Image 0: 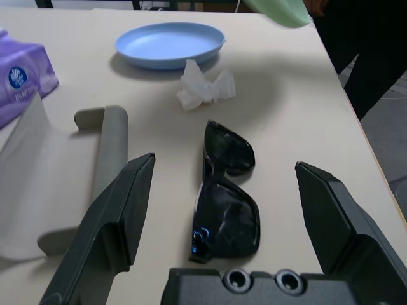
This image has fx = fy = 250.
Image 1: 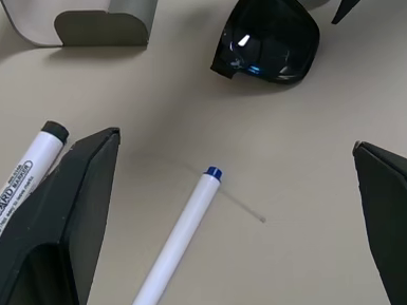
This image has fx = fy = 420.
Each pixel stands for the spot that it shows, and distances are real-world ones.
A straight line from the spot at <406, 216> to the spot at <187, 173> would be fourteen centimetres long.
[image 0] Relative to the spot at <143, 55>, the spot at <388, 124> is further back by one hundred one centimetres.
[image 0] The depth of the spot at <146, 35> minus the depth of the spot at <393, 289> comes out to forty-three centimetres.
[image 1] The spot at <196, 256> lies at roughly twenty centimetres from the camera.
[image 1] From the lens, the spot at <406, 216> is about nine centimetres away.
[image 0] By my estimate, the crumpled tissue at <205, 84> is thirty-two centimetres from the camera.
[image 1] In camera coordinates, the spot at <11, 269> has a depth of seven centimetres.
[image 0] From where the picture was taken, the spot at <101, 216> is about eight centimetres away.
